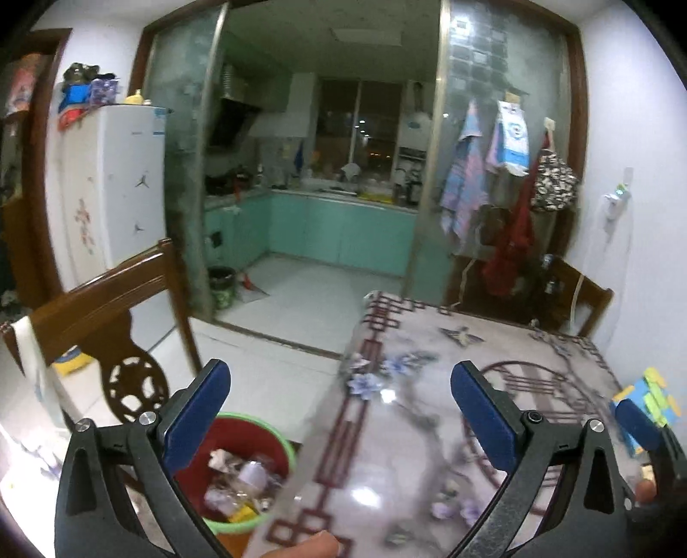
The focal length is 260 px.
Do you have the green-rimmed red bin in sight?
Yes.
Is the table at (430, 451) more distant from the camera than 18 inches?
No.
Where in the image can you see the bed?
I don't see the bed anywhere in the frame.
